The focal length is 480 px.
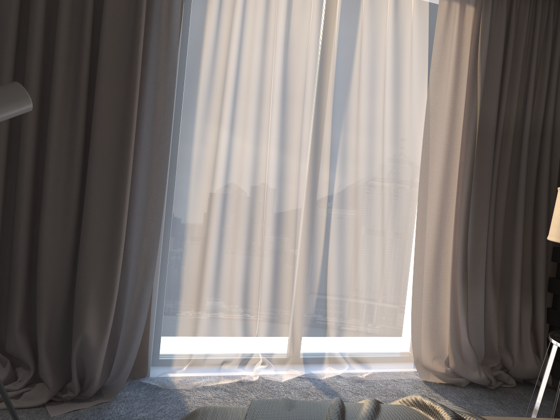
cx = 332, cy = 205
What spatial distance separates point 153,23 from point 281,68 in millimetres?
687

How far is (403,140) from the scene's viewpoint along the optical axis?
2.88m

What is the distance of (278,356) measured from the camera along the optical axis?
2.73 meters

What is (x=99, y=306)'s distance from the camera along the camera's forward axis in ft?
7.40

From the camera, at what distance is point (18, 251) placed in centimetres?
218

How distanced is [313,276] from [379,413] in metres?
1.61

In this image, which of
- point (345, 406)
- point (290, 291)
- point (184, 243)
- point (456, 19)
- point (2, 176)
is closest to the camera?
point (345, 406)

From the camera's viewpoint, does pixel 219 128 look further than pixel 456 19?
No

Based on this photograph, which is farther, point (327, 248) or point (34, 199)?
point (327, 248)

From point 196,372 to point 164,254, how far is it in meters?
0.68

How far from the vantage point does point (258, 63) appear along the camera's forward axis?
260 cm

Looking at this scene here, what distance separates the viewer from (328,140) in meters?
2.71

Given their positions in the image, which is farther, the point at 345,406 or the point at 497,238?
the point at 497,238

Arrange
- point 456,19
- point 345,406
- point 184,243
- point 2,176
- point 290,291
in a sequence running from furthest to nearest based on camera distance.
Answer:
point 456,19, point 290,291, point 184,243, point 2,176, point 345,406

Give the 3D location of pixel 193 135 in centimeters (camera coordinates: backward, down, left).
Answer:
(-253, -36, 73)

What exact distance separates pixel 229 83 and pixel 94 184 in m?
0.86

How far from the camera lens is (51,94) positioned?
221 centimetres

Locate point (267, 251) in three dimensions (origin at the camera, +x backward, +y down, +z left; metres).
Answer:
(-2.75, 0.26, 0.37)

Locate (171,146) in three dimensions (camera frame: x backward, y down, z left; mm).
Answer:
(-2489, -302, 835)

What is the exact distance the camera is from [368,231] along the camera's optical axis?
2.88 m

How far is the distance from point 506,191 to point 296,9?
66.5 inches

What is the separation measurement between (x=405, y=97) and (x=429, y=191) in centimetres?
59

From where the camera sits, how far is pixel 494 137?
3.00 metres
